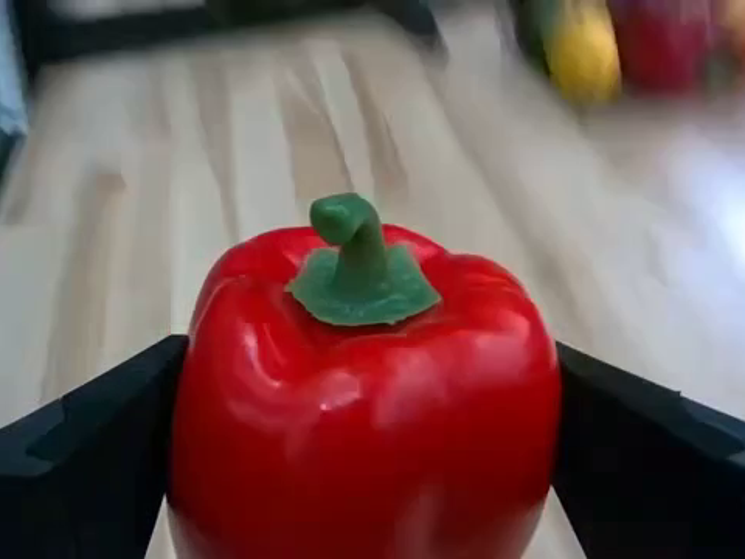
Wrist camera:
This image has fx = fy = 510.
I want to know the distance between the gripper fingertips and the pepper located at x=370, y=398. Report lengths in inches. Approximately 1.5 inches.
